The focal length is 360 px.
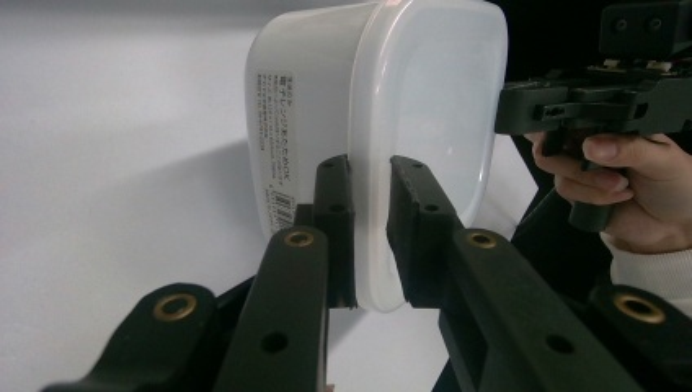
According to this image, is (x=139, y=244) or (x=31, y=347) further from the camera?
(x=139, y=244)

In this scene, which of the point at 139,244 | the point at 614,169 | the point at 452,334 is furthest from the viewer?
the point at 614,169

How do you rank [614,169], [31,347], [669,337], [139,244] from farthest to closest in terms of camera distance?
[614,169], [139,244], [31,347], [669,337]

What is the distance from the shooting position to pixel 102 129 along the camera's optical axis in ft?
0.49

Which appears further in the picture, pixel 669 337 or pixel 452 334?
pixel 452 334

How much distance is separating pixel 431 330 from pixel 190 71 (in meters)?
0.23

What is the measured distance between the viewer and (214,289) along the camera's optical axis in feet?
0.52

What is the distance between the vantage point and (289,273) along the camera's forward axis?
6.6 cm

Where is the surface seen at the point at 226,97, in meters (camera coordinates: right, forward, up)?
(-0.067, 0.198, 0.055)

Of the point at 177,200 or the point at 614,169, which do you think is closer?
the point at 177,200

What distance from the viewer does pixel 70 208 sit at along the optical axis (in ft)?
0.43

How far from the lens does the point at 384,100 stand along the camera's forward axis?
112 mm

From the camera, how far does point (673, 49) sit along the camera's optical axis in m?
0.21

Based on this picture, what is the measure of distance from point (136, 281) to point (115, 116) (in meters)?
0.07

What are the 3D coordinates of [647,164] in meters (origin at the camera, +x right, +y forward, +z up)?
(0.178, 0.207, 0.019)

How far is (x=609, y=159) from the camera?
203 millimetres

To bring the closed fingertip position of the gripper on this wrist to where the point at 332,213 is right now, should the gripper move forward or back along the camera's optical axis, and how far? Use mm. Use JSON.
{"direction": "back", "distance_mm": 25}

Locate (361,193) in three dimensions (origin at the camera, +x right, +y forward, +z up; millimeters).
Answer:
(5, 116, 1)

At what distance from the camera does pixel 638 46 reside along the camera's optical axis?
0.732 feet

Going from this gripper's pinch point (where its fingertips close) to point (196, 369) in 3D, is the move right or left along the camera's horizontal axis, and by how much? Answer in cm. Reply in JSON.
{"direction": "left", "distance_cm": 2.7}

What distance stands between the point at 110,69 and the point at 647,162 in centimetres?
29.0

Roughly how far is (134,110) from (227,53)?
0.07 metres

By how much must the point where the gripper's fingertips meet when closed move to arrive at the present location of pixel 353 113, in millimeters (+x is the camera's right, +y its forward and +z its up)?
(-2, 6, 22)

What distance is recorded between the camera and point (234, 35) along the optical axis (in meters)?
0.22

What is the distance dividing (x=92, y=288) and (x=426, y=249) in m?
0.12

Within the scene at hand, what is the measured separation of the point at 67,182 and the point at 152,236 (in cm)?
3.6

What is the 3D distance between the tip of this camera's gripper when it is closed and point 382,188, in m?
0.01
